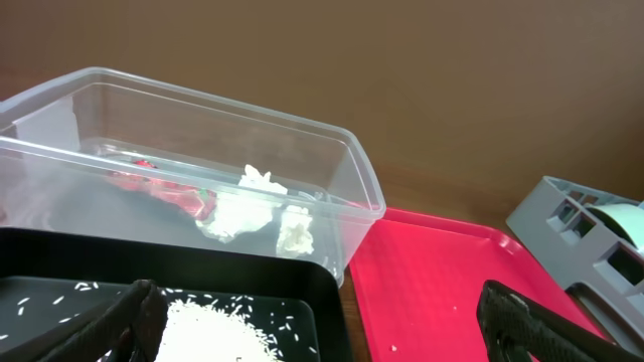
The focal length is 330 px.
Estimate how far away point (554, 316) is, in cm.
7.0
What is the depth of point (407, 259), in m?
0.395
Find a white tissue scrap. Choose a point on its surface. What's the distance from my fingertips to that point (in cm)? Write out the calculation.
Where the fingertips would meet: pixel (319, 297), depth ≈ 9.5 cm
White tissue scrap: pixel (296, 237), depth ≈ 27.7 cm
Ahead = object depth − fingertip depth = 27.7 − 9.5 = 18.2 cm
Right of the fingertips ≈ -2.1 cm
Down from the fingertips ≈ 1.3 cm
Total distance = √(ahead² + right² + down²) = √(18.2² + (-2.1)² + 1.3²) = 18.4 cm
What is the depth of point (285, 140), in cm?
41.1
